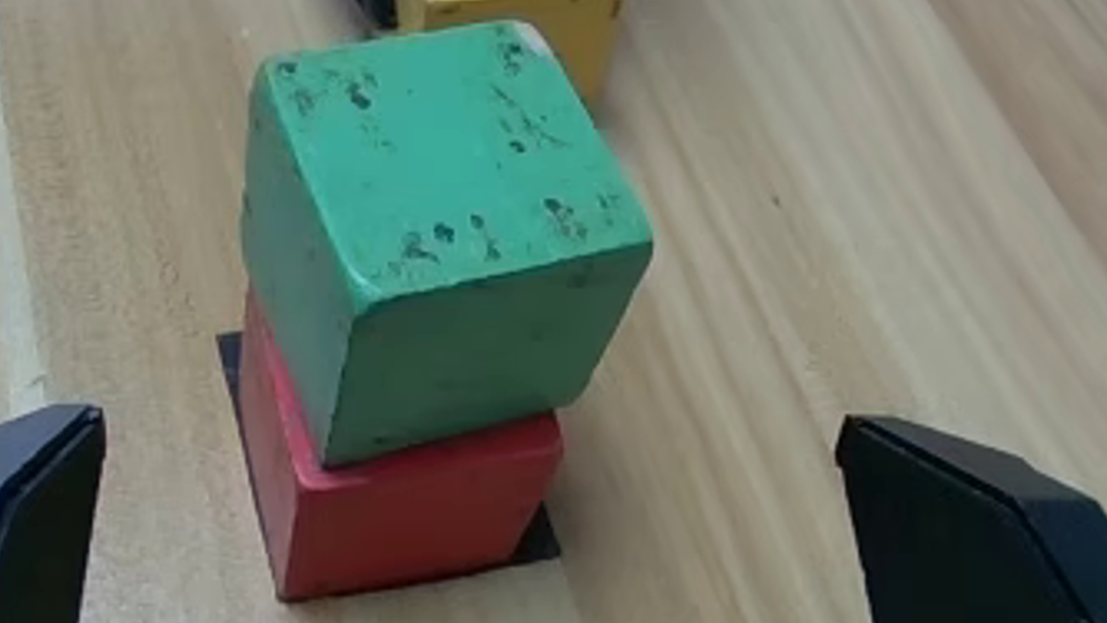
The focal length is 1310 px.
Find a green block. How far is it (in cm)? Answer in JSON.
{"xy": [442, 226], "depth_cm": 15.8}
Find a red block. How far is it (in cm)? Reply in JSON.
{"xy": [442, 508], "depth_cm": 19.6}
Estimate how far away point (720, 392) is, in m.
0.25
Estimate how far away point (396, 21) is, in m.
0.26
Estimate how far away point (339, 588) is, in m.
0.21
